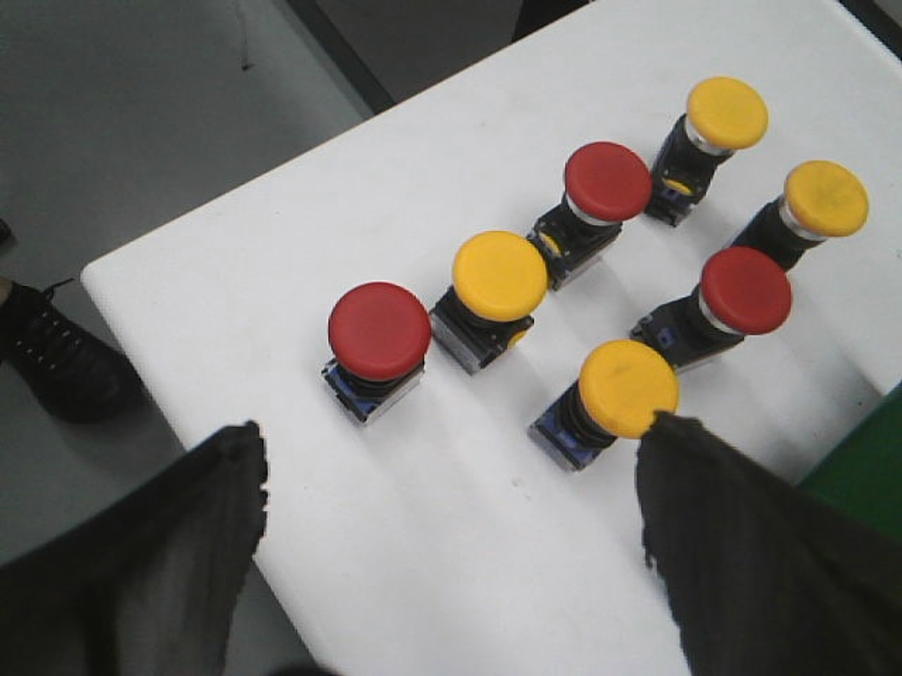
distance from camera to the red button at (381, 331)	0.254 meters
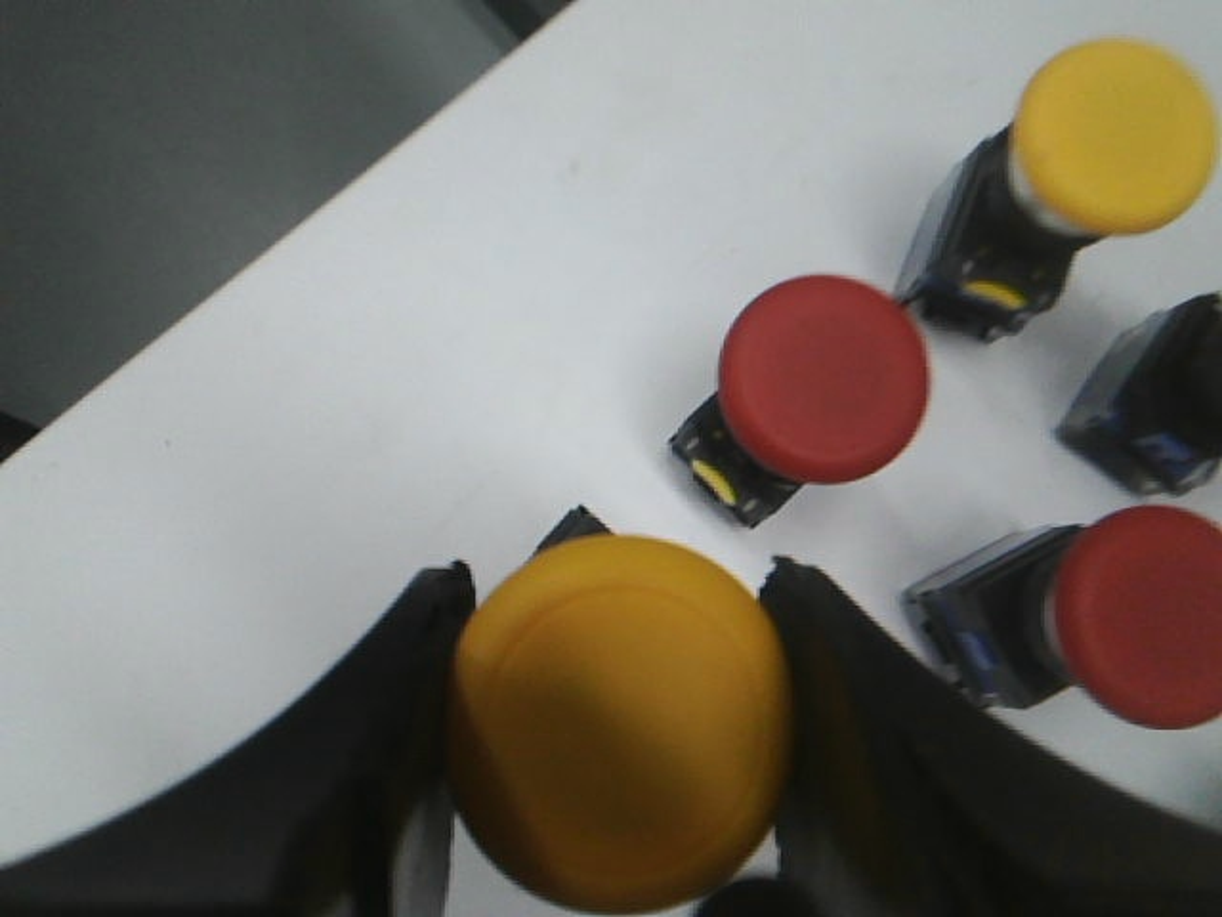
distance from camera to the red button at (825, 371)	0.168 meters
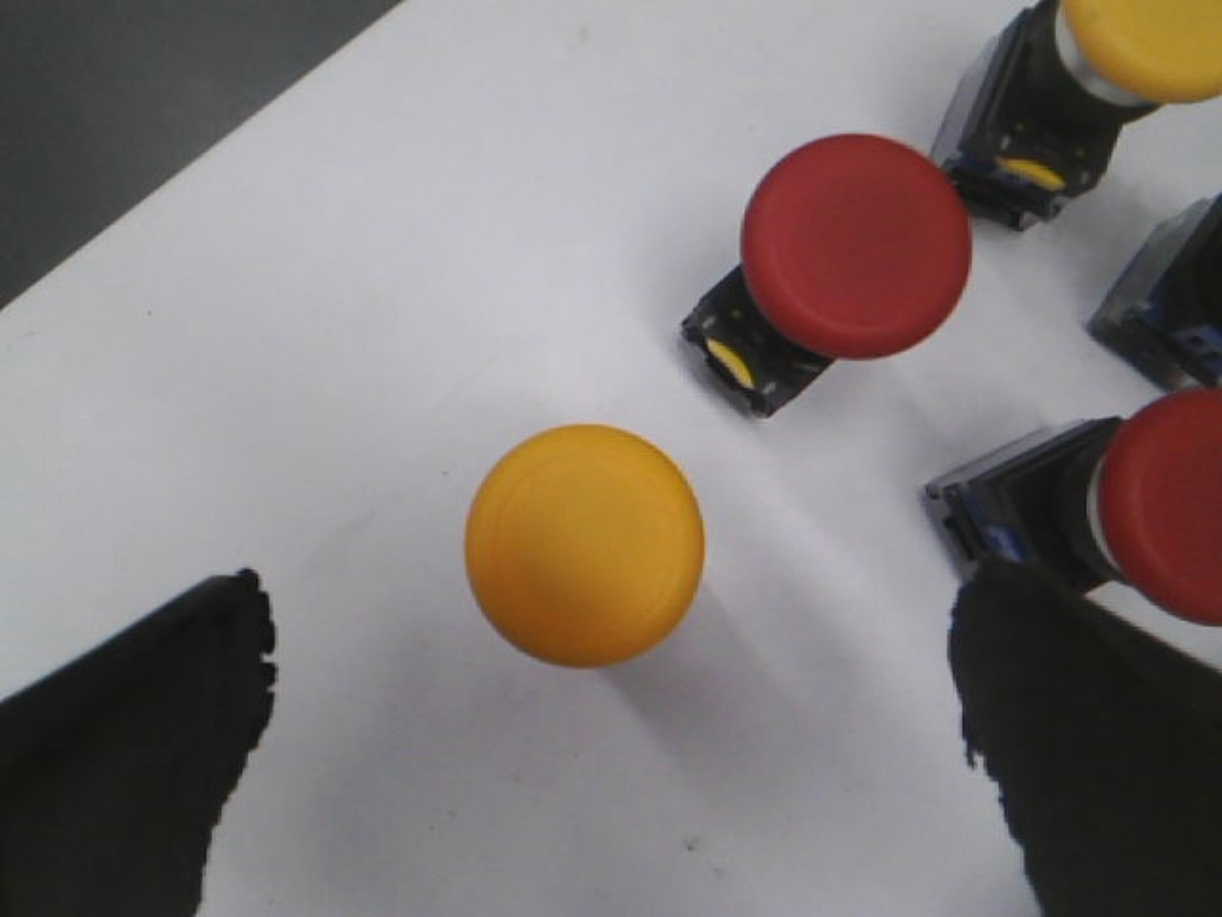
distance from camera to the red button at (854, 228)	0.155 meters
